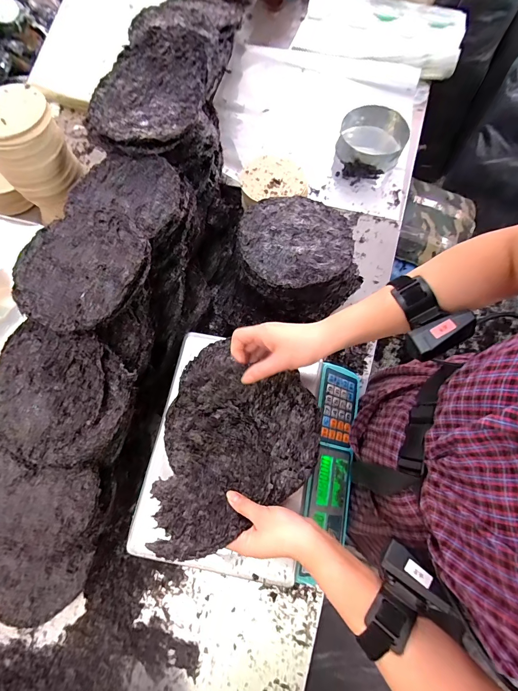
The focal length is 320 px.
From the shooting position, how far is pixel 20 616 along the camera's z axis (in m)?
0.520

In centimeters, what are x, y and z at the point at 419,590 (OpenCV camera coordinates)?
(15.7, 23.9, 31.1)

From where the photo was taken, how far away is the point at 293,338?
0.378m

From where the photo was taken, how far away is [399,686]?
0.269 meters

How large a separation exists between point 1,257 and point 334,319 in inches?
35.84

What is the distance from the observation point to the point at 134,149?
550mm

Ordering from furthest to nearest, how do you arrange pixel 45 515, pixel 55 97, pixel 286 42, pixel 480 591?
pixel 286 42, pixel 55 97, pixel 45 515, pixel 480 591

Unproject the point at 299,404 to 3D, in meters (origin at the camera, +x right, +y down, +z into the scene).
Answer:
(0.055, 0.080, 0.431)

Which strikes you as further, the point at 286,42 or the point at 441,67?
the point at 286,42

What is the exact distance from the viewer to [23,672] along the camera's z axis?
514 mm

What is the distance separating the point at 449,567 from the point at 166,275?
21.87 inches

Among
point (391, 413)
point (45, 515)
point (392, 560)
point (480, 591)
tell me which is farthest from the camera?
point (45, 515)

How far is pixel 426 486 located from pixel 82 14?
5.328 ft

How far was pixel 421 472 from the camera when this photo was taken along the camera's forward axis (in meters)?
0.338

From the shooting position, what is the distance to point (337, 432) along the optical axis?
0.531 meters

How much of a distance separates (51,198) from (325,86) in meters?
0.905

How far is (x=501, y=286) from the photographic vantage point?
33.3 cm

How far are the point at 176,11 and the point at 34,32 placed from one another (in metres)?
1.108

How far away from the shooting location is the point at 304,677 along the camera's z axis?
1.716 feet

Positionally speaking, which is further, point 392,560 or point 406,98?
point 406,98

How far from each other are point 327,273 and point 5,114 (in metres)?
0.661

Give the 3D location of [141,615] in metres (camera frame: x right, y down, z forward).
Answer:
(-0.201, 0.464, 0.546)

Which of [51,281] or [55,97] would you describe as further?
[55,97]
